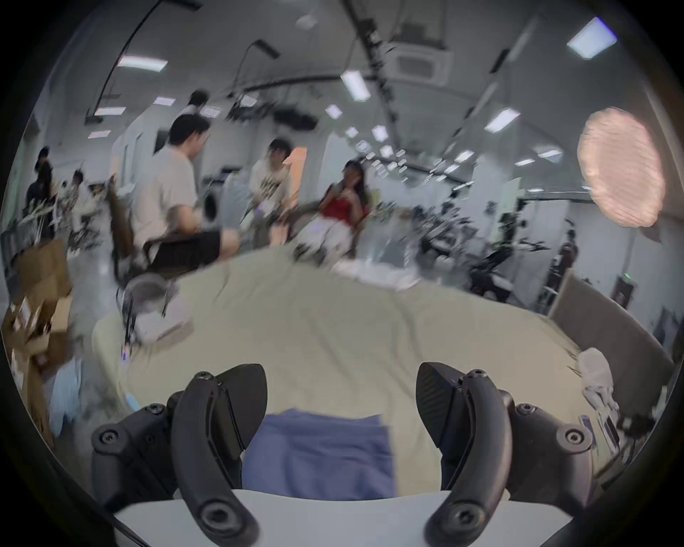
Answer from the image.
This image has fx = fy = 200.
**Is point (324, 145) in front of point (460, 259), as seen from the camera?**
No

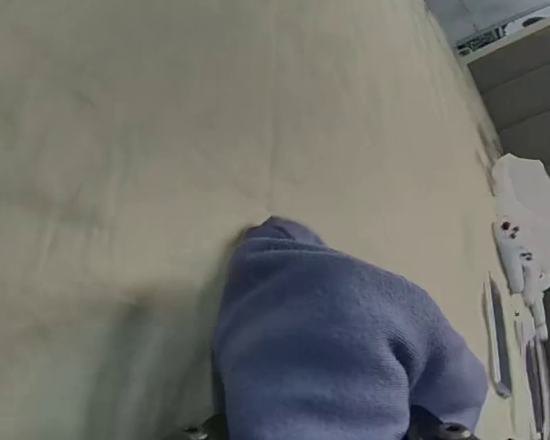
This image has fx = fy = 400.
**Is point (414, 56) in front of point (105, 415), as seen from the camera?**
No

